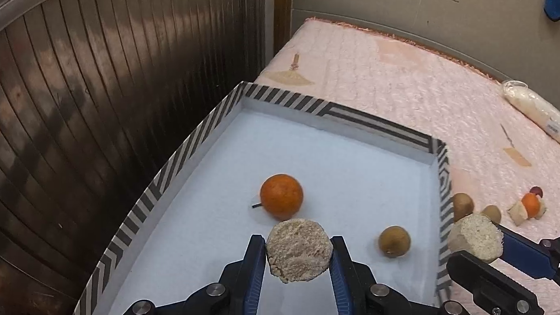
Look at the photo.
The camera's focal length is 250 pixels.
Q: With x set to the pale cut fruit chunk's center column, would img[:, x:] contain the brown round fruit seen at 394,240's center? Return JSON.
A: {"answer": "yes"}
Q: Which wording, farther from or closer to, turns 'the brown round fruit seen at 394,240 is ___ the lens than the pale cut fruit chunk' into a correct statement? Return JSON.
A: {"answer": "farther from"}
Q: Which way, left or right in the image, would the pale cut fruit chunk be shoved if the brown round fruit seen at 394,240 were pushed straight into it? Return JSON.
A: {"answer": "left"}
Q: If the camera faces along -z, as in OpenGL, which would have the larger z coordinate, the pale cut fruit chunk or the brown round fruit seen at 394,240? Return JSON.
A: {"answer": "the pale cut fruit chunk"}
